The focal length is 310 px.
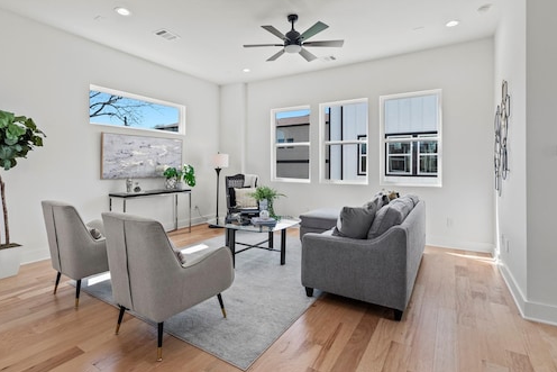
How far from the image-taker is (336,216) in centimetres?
446

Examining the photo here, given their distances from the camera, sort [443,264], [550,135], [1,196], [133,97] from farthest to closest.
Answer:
[133,97] → [443,264] → [1,196] → [550,135]

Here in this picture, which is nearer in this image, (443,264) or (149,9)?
(149,9)

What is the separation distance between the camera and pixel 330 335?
2314 mm

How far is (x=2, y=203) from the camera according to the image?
10.6 feet

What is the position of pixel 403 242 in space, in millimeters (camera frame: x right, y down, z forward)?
(959, 424, 2459)

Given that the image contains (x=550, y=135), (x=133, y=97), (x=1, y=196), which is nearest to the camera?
(x=550, y=135)

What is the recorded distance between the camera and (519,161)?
9.06 feet

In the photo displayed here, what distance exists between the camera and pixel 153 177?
5261 mm

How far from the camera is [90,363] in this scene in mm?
1924

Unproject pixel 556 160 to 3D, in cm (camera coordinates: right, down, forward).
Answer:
(211, -21, 244)

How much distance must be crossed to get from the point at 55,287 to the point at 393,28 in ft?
16.0

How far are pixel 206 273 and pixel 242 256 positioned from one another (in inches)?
73.3

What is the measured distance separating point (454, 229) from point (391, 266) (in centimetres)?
288

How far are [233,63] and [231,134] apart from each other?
180 cm

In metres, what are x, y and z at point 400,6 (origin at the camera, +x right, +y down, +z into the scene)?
(1.36, -2.03, 3.41)

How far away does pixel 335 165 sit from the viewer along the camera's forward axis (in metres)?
5.92

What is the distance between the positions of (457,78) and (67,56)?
5591 millimetres

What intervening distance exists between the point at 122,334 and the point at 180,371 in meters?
0.66

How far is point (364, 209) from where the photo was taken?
280 cm

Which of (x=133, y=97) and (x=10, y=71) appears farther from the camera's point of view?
(x=133, y=97)

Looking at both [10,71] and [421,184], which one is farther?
[421,184]

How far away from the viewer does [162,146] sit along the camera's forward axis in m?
5.42
